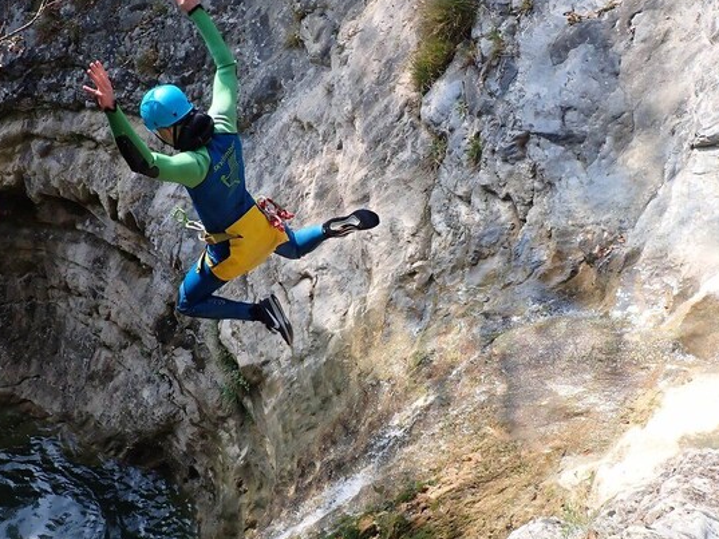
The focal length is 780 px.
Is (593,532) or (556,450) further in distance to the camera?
(556,450)

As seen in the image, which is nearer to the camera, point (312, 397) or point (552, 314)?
point (552, 314)

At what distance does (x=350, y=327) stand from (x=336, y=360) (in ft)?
0.96

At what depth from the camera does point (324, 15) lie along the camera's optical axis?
8.11 m

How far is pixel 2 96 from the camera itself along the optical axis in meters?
10.1

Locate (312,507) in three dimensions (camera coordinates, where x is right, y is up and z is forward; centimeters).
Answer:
(-34, -175, 568)

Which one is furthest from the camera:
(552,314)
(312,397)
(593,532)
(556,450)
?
(312,397)

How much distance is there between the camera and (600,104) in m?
5.63

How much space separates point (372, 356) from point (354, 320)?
0.45m

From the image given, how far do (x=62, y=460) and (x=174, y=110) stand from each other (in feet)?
22.3

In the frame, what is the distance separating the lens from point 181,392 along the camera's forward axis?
900 centimetres

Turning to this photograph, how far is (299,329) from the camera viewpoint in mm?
6821

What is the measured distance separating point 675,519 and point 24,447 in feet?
30.1

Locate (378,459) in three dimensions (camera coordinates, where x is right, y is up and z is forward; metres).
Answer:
(0.12, -1.29, 5.27)

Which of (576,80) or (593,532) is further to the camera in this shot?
(576,80)

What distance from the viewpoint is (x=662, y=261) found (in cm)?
489

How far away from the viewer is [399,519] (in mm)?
4733

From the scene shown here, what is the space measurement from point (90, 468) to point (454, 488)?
258 inches

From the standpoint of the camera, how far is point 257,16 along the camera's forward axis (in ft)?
29.2

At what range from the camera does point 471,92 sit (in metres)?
6.32

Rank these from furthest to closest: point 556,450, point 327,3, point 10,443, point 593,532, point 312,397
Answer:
point 10,443 → point 327,3 → point 312,397 → point 556,450 → point 593,532

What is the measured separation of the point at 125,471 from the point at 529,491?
22.0 ft

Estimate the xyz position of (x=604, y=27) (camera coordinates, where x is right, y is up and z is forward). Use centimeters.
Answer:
(175, 173, 580)
